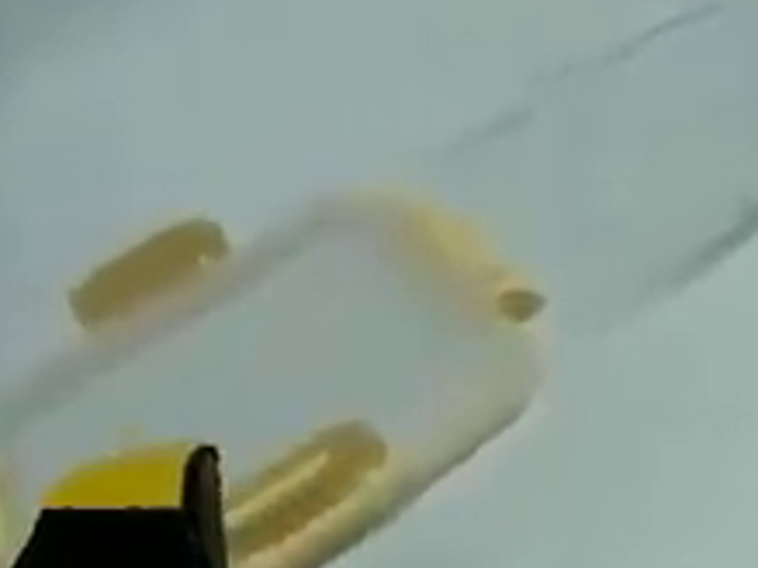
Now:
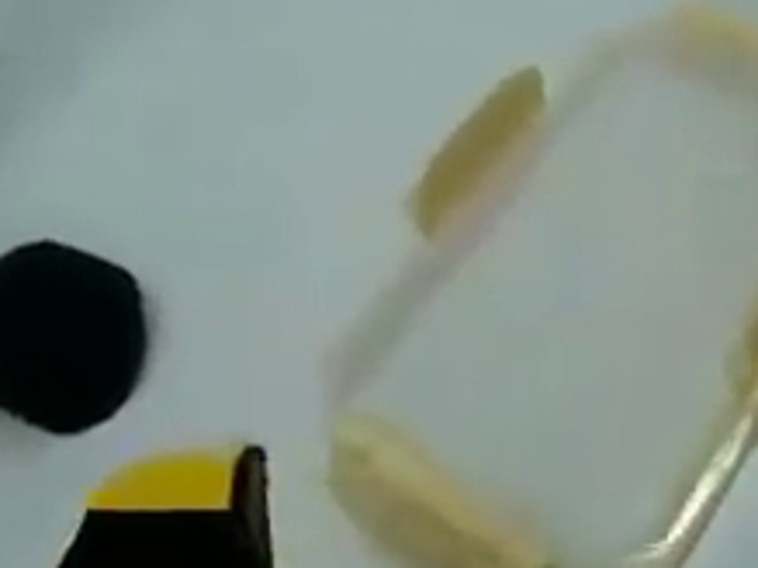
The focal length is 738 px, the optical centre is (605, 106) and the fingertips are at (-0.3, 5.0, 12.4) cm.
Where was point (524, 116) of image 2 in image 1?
[196, 257]
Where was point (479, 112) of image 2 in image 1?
[146, 245]
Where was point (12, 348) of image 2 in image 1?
out of view
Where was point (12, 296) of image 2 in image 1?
out of view
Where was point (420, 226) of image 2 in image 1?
[81, 320]
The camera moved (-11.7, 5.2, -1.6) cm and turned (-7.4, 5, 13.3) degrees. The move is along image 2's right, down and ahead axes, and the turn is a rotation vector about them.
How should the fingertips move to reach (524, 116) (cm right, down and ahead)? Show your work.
In image 1: (196, 257)
Lens distortion: too large to triangulate
Depth ≈ 22.7 cm
Right of the camera = (x − centre x) × depth / focal length = (524 − 605) × 22.7 / 738 = -2.5 cm
Down from the camera = (y − centre y) × depth / focal length = (116 − 106) × 22.7 / 738 = 0.3 cm
From the fingertips = (right, down, depth) − fingertips = (-2.5, 0.3, 22.7) − (-0.3, 5.0, 12.4) = (-2.2, -4.7, 10.3) cm
Would closing now pinch that exact spot? no
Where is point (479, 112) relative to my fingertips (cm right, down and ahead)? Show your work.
In image 1: (146, 245)
Lens distortion: too large to triangulate
Depth ≈ 20.7 cm
Right of the camera = (x − centre x) × depth / focal length = (479 − 605) × 20.7 / 738 = -3.5 cm
Down from the camera = (y − centre y) × depth / focal length = (112 − 106) × 20.7 / 738 = 0.2 cm
From the fingertips = (right, down, depth) − fingertips = (-3.5, 0.2, 20.7) − (-0.3, 5.0, 12.4) = (-3.2, -4.8, 8.3) cm
Would closing now pinch that exact spot? no
